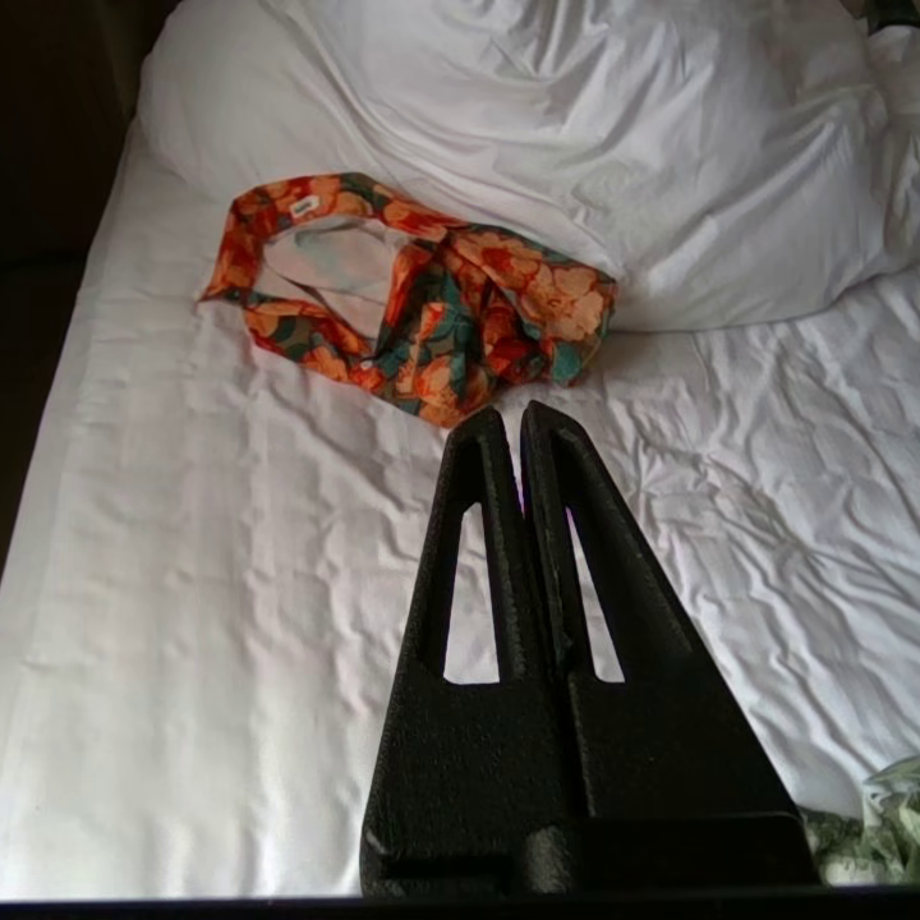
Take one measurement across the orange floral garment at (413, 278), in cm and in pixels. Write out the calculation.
Actual size ≈ 20.0 cm
Edge pixels: (366, 389), (442, 214)
Size in pixels = √((442 - 366)² + (389 - 214)²) = 191 px
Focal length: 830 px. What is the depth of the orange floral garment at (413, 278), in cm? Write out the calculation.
Depth = focal length · actual size / size in pixels = 830 · 20.0 / 191 = 86.9 cm
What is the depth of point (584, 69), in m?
0.823
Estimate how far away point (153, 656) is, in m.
0.658
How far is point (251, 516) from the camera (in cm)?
75.1
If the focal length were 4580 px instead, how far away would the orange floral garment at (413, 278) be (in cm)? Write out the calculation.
Depth = focal length · actual size / size in pixels = 4580 · 20.0 / 191 = 479.6 cm
